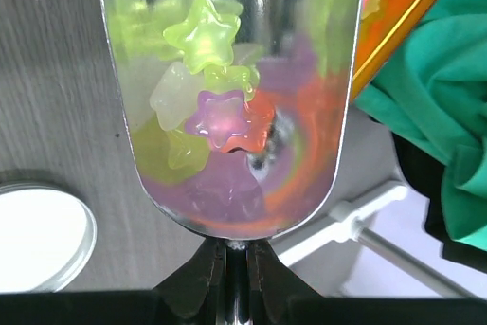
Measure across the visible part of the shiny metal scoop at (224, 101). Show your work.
Real span ≈ 5.4 cm
Opposite edges: (123, 101), (347, 101)
Span in pixels = 347 − 123 = 224 px
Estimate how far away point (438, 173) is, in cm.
35.1
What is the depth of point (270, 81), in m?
0.09
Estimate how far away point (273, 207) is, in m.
0.10
